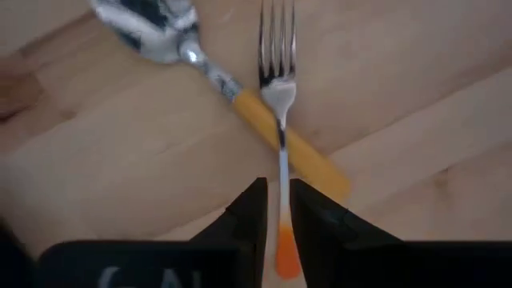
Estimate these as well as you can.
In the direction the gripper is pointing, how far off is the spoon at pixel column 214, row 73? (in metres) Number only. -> 0.063
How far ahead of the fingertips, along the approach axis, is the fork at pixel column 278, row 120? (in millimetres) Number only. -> 60
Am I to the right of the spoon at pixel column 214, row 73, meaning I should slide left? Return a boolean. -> true
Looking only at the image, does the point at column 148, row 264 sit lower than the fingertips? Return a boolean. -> true
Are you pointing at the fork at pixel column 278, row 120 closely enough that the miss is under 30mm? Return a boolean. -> true
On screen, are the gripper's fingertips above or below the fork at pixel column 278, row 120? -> below
